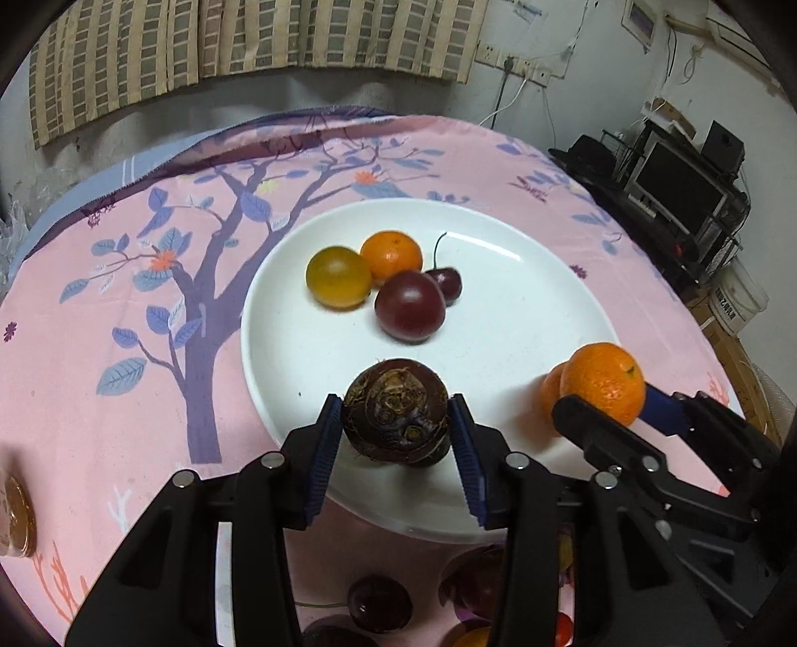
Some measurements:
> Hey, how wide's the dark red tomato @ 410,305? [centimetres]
About 4.0 centimetres across.
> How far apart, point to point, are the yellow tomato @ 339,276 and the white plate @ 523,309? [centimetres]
Just about 14.7 centimetres.
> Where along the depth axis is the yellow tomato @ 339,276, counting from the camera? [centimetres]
I'd estimate 17.5 centimetres.
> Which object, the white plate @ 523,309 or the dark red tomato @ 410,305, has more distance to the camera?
I'd go with the white plate.
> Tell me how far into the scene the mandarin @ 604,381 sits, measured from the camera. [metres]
0.101 metres, roughly.
